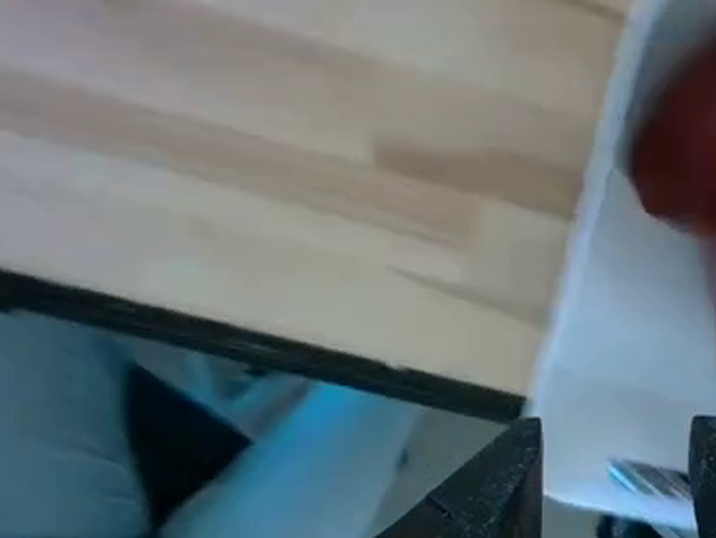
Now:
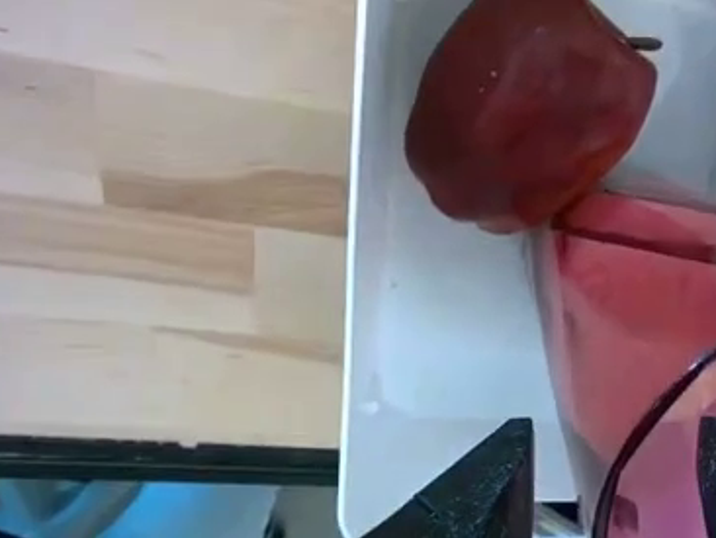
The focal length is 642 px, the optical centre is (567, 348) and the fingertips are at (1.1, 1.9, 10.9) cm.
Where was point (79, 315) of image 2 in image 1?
[334, 249]
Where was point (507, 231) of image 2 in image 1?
[705, 238]
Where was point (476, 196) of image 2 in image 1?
[681, 202]
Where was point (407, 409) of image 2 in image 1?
[580, 373]
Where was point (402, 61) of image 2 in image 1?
[637, 76]
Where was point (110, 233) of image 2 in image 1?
[370, 189]
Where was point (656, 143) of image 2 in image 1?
out of view
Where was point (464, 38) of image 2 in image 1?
[702, 66]
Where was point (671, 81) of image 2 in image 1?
out of view
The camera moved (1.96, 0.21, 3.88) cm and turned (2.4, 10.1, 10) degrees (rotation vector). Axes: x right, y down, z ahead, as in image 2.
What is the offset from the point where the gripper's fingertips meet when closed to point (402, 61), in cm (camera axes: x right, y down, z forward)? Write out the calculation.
Same point in image 1: (637, 76)
Lens distortion: small
Corrected for the turn = (637, 76) rotated by (-2.4, -10.1, -10) degrees = (478, 108)
Parallax in x = 478 - 402 = 76 px
Pixels from centre = 478 - 567 = -89 px
Depth = (focal length · move right - pixels from centre · move ahead) / parallax = (642 · 1.96 - (-89) · 3.88) / 76 = (1258.32 - (-345.32)) / 76 = 1603.64 / 76 = 21.1 cm
Right of the camera = (x - centre x) · depth / focal length = (402 - 567) · 21.1 / 642 = -5.4 cm
Down from the camera = (y - centre y) · depth / focal length = (61 - 348) · 21.1 / 642 = -9.4 cm
Offset = (right, down, depth) - fingertips = (-5.4, -9.4, 21.1) - (1.1, 1.9, 10.9) = (-6.5, -11.3, 10.2) cm
Between the fingers? no
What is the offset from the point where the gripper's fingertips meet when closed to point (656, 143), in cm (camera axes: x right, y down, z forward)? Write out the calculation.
Same point in image 1: out of view, so can't triangulate
Depth ≈ 23.9 cm
Right of the camera = (x - centre x) · depth / focal length = (656 - 567) · 23.9 / 642 = 3.3 cm
Down from the camera = (y - centre y) · depth / focal length = (143 - 348) · 23.9 / 642 = -7.6 cm
Offset = (right, down, depth) - fingertips = (3.3, -7.6, 23.9) - (1.1, 1.9, 10.9) = (2.2, -9.5, 13.0) cm
Between the fingers? no
